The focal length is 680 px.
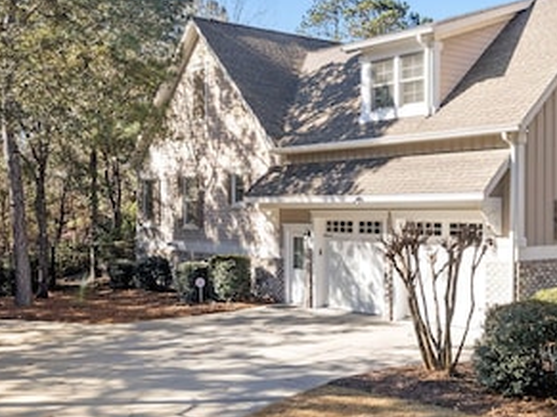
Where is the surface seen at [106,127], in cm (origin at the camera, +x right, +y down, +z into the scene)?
(-420, -204, 1790)

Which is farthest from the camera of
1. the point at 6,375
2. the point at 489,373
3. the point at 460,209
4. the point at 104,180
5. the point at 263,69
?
the point at 104,180

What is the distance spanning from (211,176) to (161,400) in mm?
11446

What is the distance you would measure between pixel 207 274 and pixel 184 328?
3.85 m

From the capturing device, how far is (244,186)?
18.6 m

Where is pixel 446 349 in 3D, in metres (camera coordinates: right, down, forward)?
(2.30, 1.92, 9.02)

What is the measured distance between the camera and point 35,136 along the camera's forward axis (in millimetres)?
18510

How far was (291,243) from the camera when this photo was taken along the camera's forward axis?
16811mm

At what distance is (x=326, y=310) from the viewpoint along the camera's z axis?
15478mm

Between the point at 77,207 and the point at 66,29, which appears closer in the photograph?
the point at 66,29

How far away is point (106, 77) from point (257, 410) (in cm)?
1139

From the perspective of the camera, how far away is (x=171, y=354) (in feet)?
37.9

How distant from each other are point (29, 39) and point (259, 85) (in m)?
5.99

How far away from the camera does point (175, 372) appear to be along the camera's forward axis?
10.2 m

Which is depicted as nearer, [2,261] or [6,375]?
[6,375]

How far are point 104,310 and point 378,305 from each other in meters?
6.60

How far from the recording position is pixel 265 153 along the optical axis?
1781cm

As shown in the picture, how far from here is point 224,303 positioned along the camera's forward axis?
17.3 metres

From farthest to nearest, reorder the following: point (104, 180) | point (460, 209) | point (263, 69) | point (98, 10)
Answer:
point (104, 180) > point (263, 69) > point (98, 10) > point (460, 209)

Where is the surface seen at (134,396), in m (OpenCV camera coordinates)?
(-1.75, 2.37, 8.93)

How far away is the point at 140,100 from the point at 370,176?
7367 millimetres

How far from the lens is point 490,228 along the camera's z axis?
40.9ft

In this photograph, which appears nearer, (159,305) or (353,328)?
(353,328)
